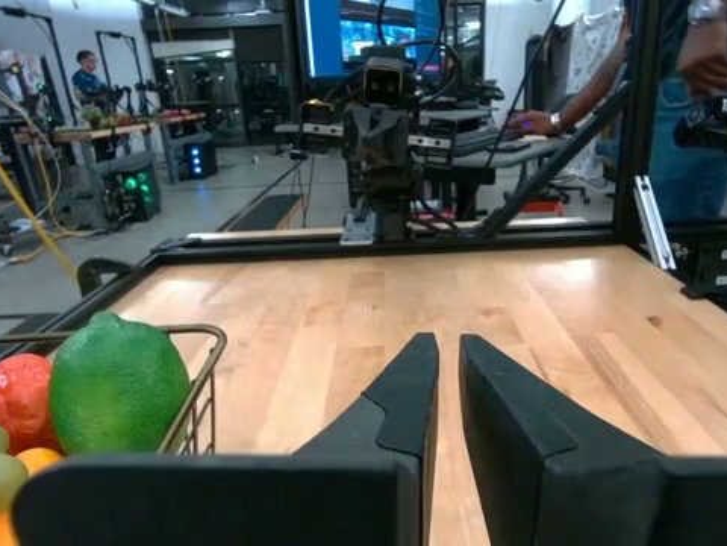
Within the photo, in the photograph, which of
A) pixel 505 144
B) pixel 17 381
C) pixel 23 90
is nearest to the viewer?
pixel 17 381

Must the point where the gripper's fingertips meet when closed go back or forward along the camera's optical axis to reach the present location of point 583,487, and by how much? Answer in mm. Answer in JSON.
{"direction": "back", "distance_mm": 60}

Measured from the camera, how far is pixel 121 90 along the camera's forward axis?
5.110 metres

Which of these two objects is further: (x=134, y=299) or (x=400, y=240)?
(x=400, y=240)

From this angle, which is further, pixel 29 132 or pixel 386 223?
pixel 29 132

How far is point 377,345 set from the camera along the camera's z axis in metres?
0.492

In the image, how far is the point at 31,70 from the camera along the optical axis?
4.640m

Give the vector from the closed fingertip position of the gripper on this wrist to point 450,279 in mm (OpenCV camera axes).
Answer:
(97, -11, 533)

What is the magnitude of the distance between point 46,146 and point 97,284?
176.52 inches

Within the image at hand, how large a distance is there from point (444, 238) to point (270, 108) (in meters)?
5.545

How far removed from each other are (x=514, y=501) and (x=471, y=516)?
0.806 feet

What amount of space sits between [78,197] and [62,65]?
1.287m

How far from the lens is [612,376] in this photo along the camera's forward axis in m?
0.406

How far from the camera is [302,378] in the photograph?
0.445 meters

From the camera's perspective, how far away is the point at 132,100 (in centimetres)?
540.2

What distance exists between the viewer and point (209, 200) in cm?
525.7

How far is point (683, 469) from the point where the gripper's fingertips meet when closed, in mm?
75

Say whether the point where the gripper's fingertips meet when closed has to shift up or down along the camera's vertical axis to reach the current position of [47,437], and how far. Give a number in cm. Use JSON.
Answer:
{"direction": "down", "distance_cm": 4.8}

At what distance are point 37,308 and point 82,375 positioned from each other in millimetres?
3246

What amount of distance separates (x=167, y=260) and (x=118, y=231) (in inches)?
162.25

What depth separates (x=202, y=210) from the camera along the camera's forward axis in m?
4.959

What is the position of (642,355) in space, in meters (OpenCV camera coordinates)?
(0.259, 0.076, 0.433)

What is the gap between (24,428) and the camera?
20.9 cm

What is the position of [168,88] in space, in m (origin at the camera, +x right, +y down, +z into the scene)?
(-2.129, -2.026, 5.566)

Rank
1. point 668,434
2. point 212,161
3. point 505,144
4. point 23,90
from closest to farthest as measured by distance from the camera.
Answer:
point 668,434 → point 505,144 → point 23,90 → point 212,161

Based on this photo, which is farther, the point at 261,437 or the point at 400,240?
the point at 400,240

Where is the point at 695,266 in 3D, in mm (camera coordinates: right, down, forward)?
(525, -11, 732)
